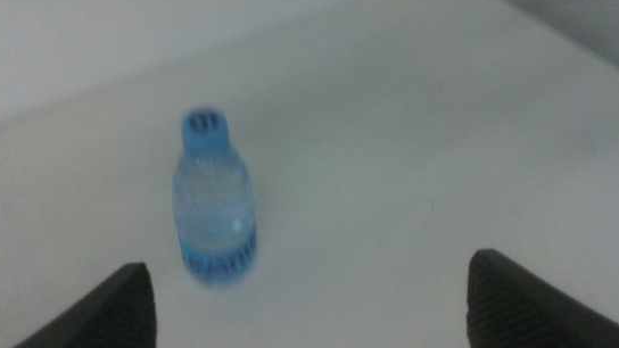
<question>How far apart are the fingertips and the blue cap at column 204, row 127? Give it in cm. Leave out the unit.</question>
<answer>23.7</answer>
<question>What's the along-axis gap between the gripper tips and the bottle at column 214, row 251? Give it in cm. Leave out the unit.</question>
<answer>24.4</answer>
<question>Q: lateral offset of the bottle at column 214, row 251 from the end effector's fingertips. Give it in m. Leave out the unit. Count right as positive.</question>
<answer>-0.069</answer>
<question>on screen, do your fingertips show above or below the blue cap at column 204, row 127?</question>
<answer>below</answer>
